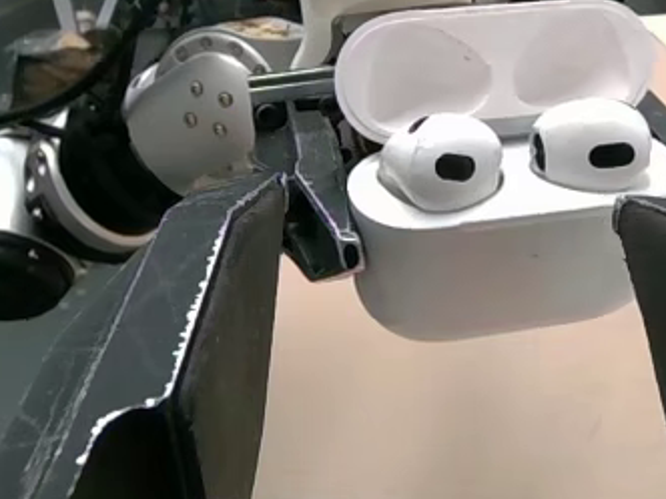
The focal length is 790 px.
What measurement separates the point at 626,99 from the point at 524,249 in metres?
0.035

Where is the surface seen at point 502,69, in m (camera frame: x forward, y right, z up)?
(0.130, 0.029, 0.031)

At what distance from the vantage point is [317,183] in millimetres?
135

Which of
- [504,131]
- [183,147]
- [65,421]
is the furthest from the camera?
[183,147]

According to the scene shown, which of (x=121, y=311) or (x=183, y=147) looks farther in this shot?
(x=183, y=147)

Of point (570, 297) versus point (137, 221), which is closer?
point (570, 297)

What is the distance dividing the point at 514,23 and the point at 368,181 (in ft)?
0.124

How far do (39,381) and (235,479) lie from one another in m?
0.019

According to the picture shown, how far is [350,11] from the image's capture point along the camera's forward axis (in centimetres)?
19.5

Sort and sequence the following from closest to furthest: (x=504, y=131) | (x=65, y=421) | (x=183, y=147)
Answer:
(x=65, y=421), (x=504, y=131), (x=183, y=147)

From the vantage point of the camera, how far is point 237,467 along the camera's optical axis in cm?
7.3

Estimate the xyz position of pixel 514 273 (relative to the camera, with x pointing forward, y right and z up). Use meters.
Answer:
(0.127, 0.029, -0.004)

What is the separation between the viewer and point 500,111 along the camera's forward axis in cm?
13.0

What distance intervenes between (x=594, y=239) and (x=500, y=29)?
0.128ft

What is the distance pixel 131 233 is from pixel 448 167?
24.0 centimetres

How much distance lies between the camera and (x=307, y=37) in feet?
0.659

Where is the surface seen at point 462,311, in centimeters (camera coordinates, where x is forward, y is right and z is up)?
(13.1, 2.2, -1.0)

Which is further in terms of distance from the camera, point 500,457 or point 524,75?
point 500,457

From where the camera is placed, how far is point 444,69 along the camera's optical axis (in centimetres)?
13.0

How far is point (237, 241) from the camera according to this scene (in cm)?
7.7

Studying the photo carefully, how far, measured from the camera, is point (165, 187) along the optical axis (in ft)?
1.025

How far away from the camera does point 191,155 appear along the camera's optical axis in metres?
0.293

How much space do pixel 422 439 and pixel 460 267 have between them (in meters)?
0.237
